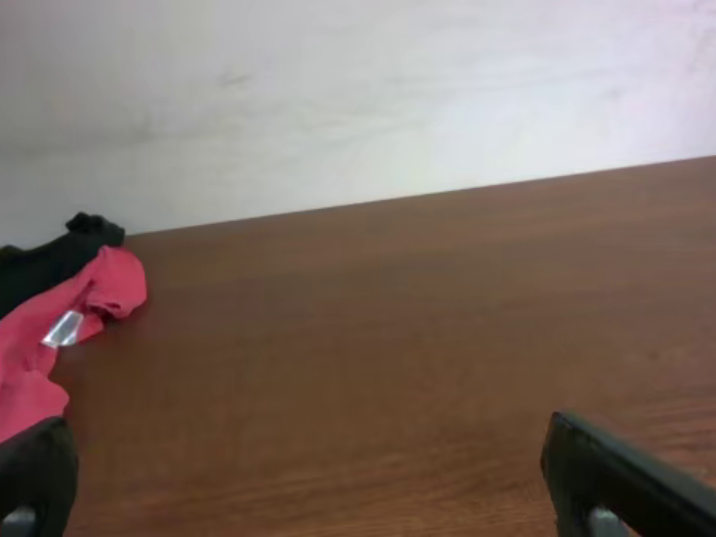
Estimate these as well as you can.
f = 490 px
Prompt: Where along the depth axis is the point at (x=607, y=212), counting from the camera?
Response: 21.9 inches

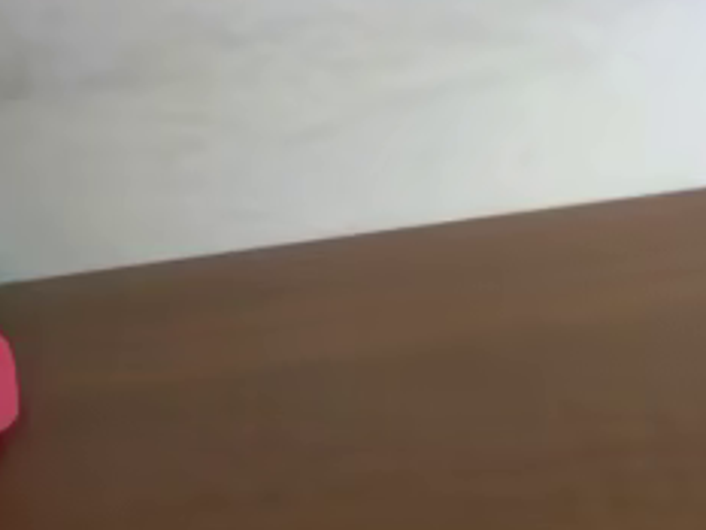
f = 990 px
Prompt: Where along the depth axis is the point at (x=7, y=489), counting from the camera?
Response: 16.7 inches

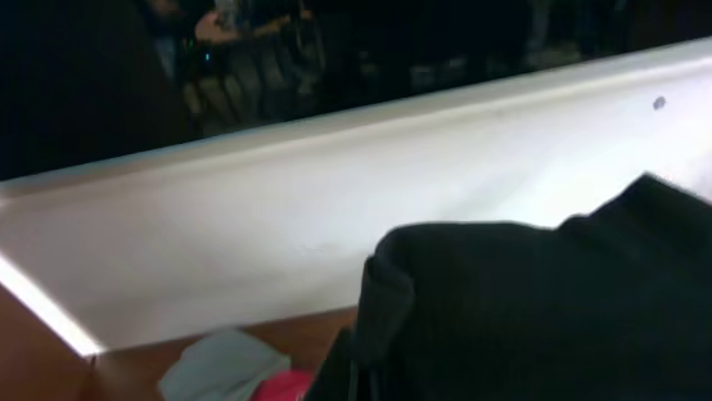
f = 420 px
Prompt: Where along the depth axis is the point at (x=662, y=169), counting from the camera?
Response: 26.3 inches

